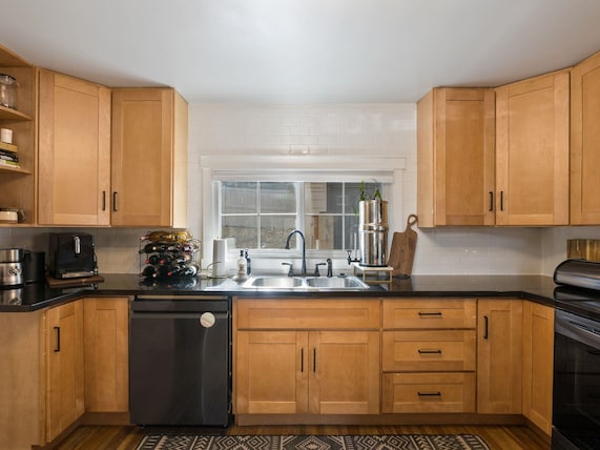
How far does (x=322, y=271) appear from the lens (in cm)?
286

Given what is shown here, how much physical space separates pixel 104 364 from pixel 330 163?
6.80 ft

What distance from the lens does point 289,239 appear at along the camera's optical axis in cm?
270

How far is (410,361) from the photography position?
220 centimetres

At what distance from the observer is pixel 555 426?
1.88 meters

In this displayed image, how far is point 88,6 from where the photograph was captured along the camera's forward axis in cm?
166

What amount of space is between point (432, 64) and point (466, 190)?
886 millimetres

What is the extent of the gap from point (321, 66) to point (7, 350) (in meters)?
2.36

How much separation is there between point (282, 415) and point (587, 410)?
5.24 feet

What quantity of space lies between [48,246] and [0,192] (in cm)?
49

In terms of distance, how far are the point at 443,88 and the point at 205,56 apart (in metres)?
1.63

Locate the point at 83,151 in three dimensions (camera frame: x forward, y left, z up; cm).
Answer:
(242, 144, 49)

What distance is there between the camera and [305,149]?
9.50 ft

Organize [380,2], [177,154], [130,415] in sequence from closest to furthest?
[380,2] < [130,415] < [177,154]

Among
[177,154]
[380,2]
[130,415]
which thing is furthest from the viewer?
[177,154]

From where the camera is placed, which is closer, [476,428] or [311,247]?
[476,428]

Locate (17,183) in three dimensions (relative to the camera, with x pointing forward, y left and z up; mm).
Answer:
(2238, 1740, 256)

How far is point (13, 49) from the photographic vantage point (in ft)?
6.74

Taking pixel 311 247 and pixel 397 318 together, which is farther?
pixel 311 247

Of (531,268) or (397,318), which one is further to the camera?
(531,268)

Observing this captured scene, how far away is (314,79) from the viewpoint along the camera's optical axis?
95.3 inches

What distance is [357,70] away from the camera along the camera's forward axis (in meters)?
2.30

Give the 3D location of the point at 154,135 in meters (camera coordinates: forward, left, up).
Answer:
(2.55, 1.02, 0.63)
